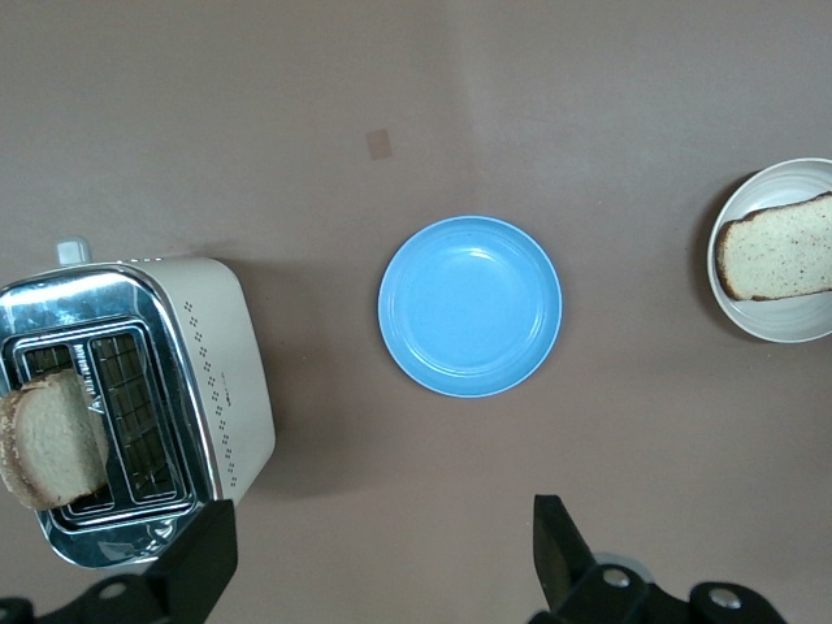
If someone crossed the toaster over to the gripper's opposite side, would it move right or left as seen by the camera? Return JSON. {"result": "right"}
Someone who gets it wrong says the toaster is on which side of the gripper in the camera view, right or left? Return JSON. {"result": "right"}
